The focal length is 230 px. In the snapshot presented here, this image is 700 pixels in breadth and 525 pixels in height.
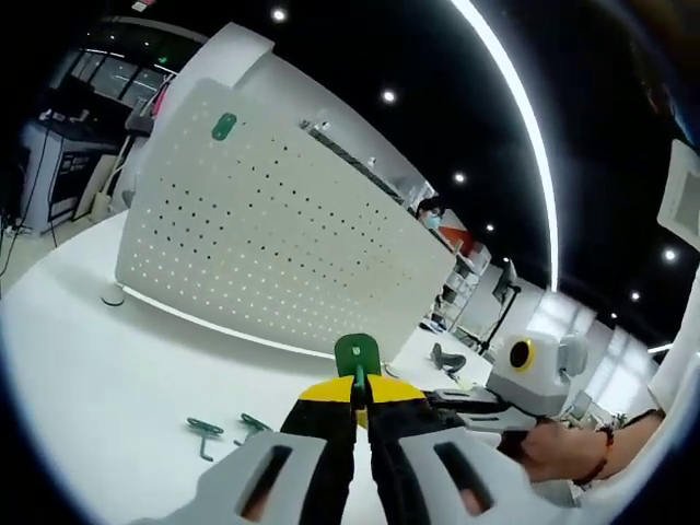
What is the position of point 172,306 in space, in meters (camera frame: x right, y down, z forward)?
(-0.320, 0.068, 0.304)

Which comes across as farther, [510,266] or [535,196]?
[535,196]

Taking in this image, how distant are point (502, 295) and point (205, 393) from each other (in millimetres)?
2347

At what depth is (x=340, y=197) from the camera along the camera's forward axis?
1.271ft

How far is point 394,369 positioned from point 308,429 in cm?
64.6

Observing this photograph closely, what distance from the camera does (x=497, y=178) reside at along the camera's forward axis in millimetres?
2777

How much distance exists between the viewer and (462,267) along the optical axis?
466.5 cm

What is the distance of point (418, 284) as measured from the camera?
569mm

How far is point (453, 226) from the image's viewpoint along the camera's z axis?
4359mm

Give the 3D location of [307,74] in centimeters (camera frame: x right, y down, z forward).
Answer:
(-61.6, -245.9, 213.6)

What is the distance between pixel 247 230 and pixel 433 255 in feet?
1.409

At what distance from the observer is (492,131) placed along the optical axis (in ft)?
6.667

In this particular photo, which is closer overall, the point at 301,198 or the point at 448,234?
the point at 301,198

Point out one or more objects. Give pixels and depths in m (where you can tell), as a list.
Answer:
- green hook (357, 356): 0.123 m
- white worktop (98, 372)

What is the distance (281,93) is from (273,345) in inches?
113.78

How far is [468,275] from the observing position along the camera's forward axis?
4.781 metres

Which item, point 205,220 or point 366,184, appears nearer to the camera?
point 205,220

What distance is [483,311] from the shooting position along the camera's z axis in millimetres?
4794
